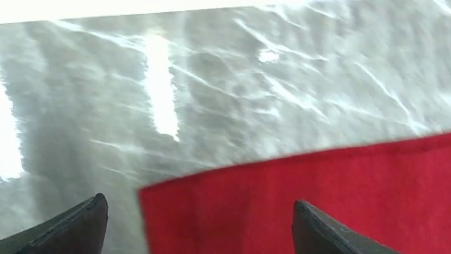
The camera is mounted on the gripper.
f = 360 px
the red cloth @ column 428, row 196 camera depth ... 22.7 centimetres
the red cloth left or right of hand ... right
